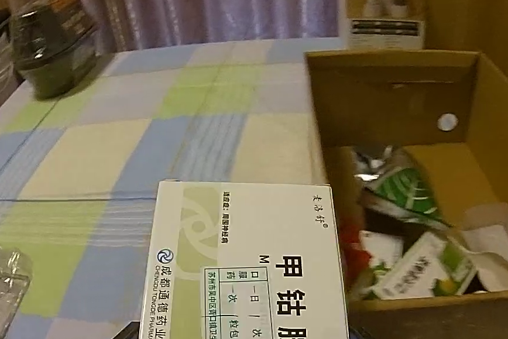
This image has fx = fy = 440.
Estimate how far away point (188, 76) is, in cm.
71.5
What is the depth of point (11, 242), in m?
0.473
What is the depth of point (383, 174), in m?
0.373
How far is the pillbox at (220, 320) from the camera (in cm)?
13.5
